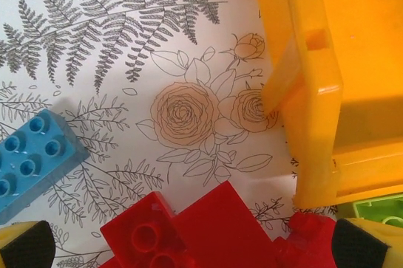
> What's the remaining forward stroke to the orange container near [317, 91]? Use m.
0.019
> how far sideways is the orange container near [317, 91] from the tool tip
Use m. Use signs: + is right.
0.040
> In the gripper's own coordinates, how far up or down is the orange container near [317, 91] from its approach axis? Use m. Positive means down.
-0.042
